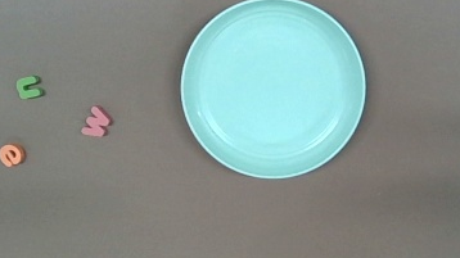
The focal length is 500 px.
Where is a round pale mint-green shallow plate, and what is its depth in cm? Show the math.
Pixel: (274, 71)
Opposite edges: (181, 87), (365, 87)
Apparent size = 365 - 181 = 184 px
True size ~ 19.8 cm
Distance from the camera = focal length * true size / apparent size = 500 * 19.8 / 184 = 53.8 cm
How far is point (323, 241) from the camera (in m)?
0.605
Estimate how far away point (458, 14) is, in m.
0.540
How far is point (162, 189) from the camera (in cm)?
59.0
